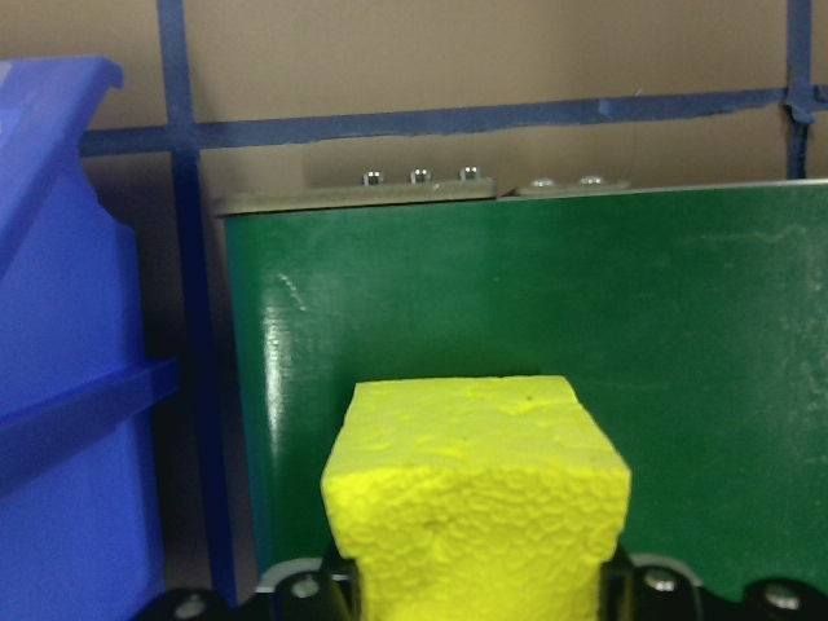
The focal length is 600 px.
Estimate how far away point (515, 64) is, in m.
0.23
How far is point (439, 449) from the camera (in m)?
0.13
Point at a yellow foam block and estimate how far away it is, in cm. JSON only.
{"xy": [475, 492], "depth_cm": 12.6}
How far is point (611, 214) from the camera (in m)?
0.17
